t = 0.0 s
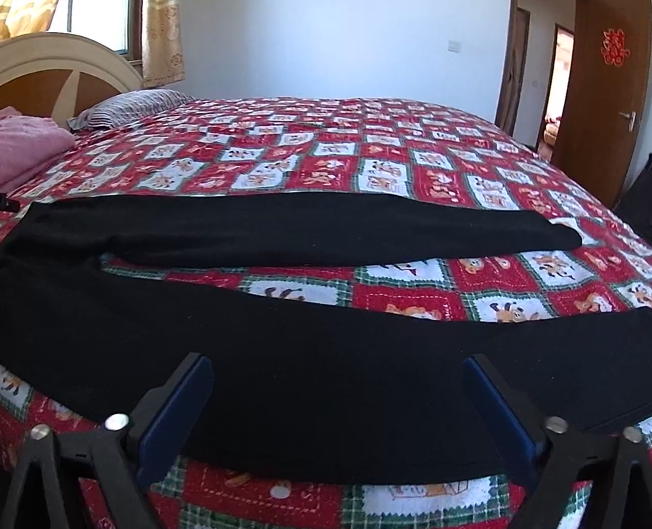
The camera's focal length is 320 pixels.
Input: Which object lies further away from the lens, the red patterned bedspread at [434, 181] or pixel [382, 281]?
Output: the red patterned bedspread at [434, 181]
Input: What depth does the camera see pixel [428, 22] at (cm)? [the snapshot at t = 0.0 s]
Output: roughly 171.2 cm
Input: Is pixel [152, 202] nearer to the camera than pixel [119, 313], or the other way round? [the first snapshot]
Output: pixel [119, 313]
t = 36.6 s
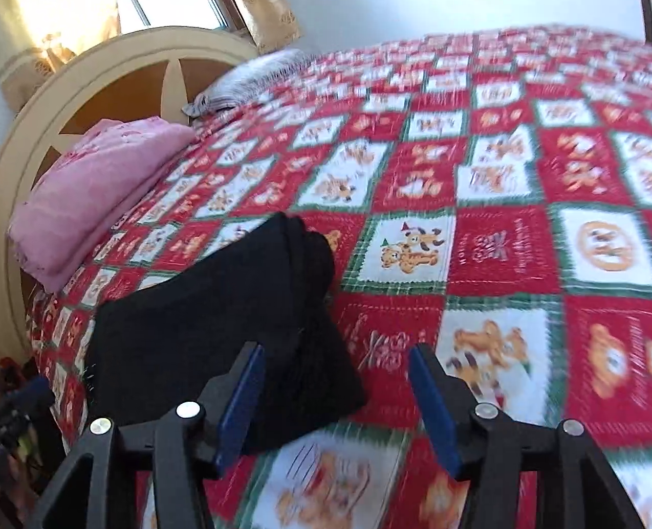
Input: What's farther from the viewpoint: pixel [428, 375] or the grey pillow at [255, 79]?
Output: the grey pillow at [255, 79]
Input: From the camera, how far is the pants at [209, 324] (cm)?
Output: roughly 20.4 cm
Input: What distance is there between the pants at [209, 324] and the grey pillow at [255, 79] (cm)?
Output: roughly 115.4 cm
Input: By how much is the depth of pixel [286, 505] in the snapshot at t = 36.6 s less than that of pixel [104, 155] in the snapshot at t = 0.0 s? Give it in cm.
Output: 48.7 cm
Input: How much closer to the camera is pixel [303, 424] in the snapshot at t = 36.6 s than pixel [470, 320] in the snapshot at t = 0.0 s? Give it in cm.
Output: 6.1 cm
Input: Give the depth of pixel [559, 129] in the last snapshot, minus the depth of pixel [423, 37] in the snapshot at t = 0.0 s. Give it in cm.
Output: -152.1 cm
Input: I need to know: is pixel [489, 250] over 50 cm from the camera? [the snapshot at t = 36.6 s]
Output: no
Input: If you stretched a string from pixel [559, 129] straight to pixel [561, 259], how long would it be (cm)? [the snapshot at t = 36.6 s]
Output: roughly 21.6 cm
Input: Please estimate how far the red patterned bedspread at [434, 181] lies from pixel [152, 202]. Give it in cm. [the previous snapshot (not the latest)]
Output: roughly 43.8 cm
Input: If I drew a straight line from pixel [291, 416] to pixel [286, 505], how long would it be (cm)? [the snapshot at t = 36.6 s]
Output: roughly 5.7 cm
